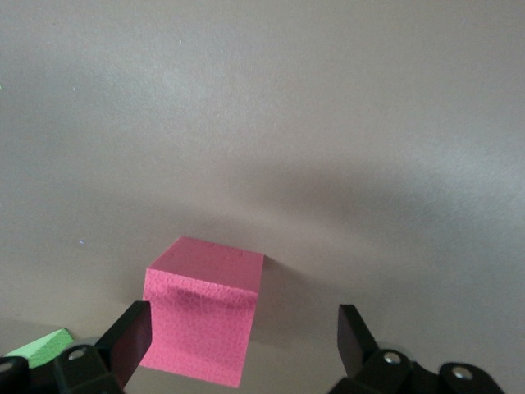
Teleop here, how wide is the pebble-textured pink cube so I can set the jaws? Use cm.
I'd estimate 5.9 cm.
How far off is the green block from whoever took this picture? Use cm.
Roughly 21.8 cm from the viewpoint.
Find the distance between the pebble-textured pink cube @ (201, 286) and the green block @ (38, 352). Use cm.
It's about 14.7 cm.
